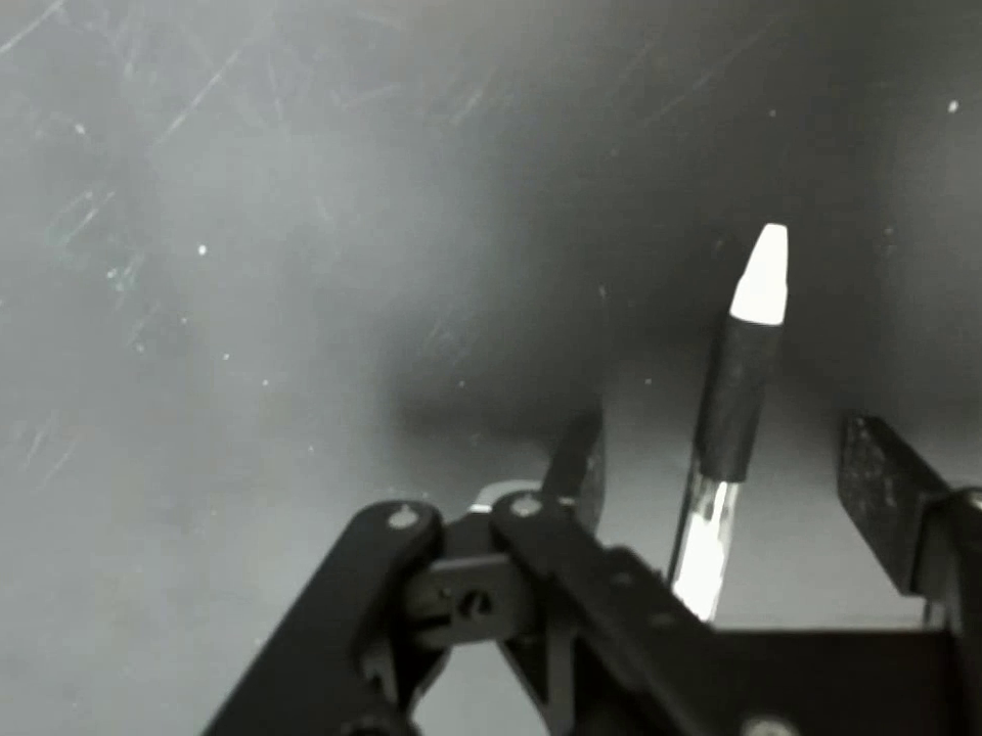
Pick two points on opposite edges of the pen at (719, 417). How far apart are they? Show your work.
Real span ≈ 1.3 cm
Edge pixels: (698, 412), (757, 426)
Span in the image = √((757 - 698)² + (426 - 412)²) = 61 px
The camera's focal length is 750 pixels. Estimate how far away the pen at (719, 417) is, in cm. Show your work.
Distance = focal length · real span / span in the image = 750 · 1.3 / 61 = 16.0 cm
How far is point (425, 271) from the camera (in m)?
0.153
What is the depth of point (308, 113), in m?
0.143
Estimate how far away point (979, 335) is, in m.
0.164
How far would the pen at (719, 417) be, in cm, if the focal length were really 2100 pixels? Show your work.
Distance = focal length · real span / span in the image = 2100 · 1.3 / 61 = 44.8 cm
